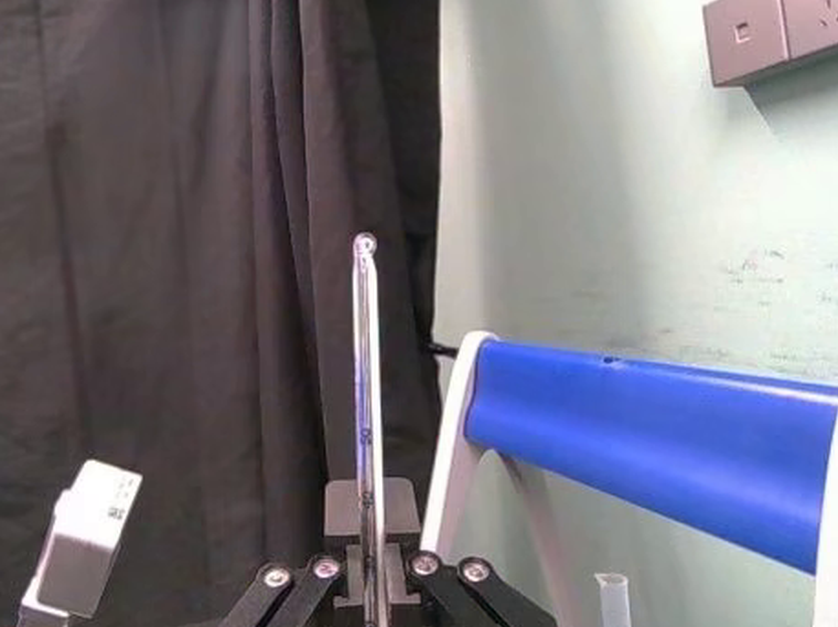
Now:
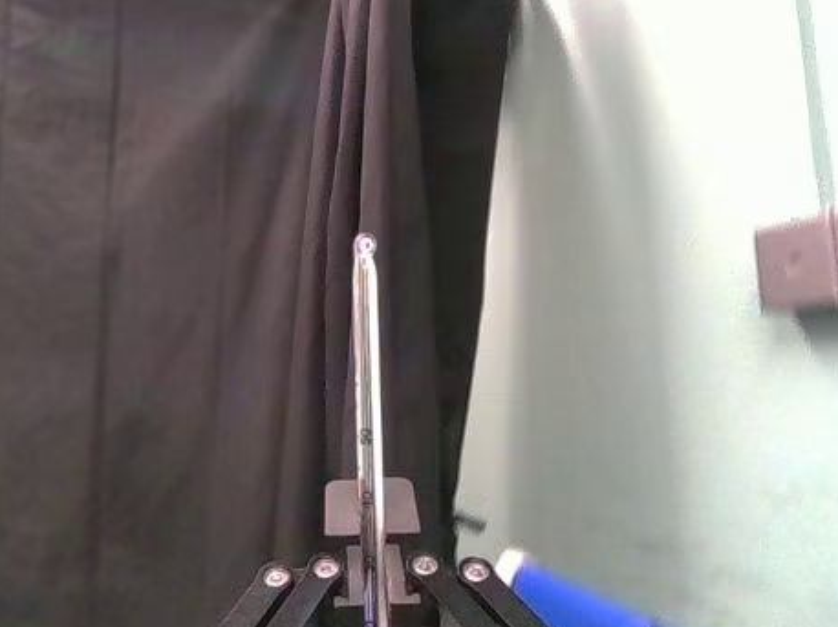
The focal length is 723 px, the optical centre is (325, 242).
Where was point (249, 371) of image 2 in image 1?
[214, 232]
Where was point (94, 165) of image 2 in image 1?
[21, 40]
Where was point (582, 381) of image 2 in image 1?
[545, 197]
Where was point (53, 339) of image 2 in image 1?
[10, 224]
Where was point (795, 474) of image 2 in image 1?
[751, 244]
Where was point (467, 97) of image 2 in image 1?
out of view
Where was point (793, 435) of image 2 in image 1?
[748, 207]
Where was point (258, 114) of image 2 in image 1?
out of view
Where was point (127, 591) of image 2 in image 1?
[124, 456]
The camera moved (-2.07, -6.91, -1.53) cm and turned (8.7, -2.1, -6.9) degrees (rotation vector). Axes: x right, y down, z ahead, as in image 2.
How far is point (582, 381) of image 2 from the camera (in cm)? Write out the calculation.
Match in image 1: (545, 197)
Lens distortion: small
Corrected for the turn = (545, 197) rotated by (-8.7, 2.1, 6.9) degrees = (573, 336)
Disparity in y = 336 − 381 = -45 px
Pixels from centre = 336 − 242 = 94 px
Depth = (focal length × move down − pixels from centre × move ahead) / disparity = (723 × (-6.91) − 94 × (-1.53)) / (-45) = (-4995.93 − (-143.82)) / (-45) = -4852.11 / (-45) = 107.8 cm
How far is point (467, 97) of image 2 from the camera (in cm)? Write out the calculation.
Match in image 1: out of view, so can't triangulate
Depth ≈ 130.7 cm
